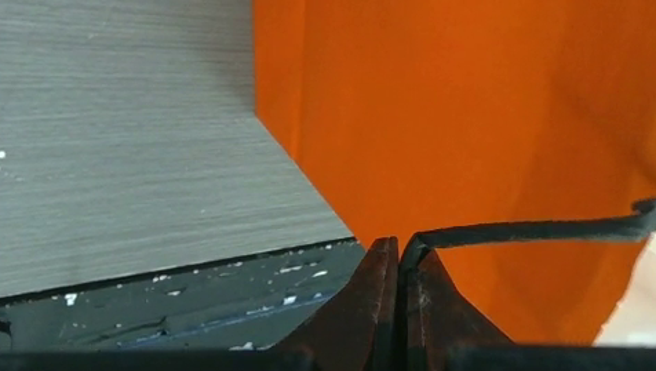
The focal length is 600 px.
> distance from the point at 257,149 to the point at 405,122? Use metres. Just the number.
0.194
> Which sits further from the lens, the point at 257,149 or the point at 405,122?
point at 257,149
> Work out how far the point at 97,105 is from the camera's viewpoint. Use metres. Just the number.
0.339
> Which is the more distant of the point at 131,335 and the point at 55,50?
point at 131,335
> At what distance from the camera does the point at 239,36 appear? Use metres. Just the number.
0.356
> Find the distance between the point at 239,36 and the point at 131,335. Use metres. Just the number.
0.235
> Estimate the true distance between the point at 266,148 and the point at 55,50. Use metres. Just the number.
0.145
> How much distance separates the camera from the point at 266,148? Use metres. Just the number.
0.416
